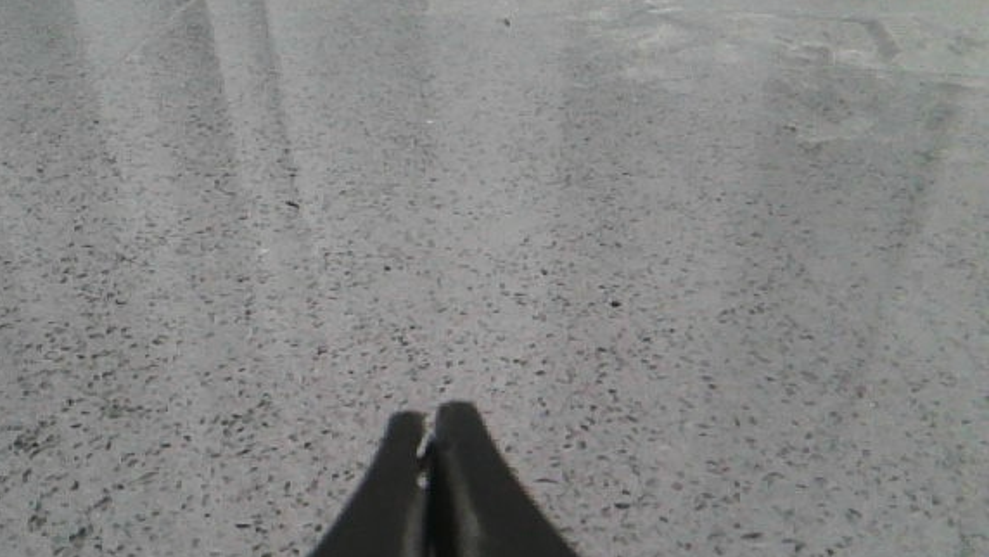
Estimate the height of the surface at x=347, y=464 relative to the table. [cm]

0.0

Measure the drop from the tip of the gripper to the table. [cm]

6.5

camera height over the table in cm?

15.2

